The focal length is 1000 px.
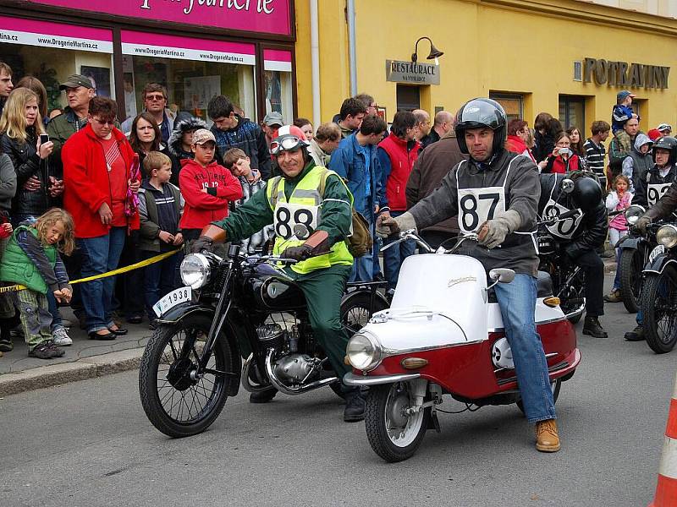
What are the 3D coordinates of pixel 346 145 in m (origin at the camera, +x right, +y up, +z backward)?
(0.08, 1.13, -10.48)

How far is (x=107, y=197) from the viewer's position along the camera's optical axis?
9172 millimetres

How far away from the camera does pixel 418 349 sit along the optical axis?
5.37 m

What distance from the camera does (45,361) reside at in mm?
8273

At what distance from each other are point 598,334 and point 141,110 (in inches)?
263

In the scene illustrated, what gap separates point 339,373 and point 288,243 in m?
0.89

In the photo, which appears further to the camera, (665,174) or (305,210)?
(665,174)

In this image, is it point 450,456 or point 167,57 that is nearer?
point 450,456

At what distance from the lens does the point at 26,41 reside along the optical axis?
1162 centimetres

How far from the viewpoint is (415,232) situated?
592 cm

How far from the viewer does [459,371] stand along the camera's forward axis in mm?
5535

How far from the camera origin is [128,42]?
12844 mm

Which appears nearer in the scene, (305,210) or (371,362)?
(371,362)

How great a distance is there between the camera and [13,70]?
1153 cm

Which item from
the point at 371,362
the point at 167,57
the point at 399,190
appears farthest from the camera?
the point at 167,57

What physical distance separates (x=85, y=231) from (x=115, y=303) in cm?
118

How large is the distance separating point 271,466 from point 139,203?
459 cm

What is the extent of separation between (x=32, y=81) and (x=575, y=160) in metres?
7.23

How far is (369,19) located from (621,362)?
8988mm

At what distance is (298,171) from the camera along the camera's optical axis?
6.48 metres

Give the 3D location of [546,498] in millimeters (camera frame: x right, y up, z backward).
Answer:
(1023, -1207, -4945)

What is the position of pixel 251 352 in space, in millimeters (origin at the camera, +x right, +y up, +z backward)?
(-551, -632, -6379)

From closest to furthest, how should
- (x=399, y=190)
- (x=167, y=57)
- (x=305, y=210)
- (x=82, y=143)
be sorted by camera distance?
1. (x=305, y=210)
2. (x=82, y=143)
3. (x=399, y=190)
4. (x=167, y=57)
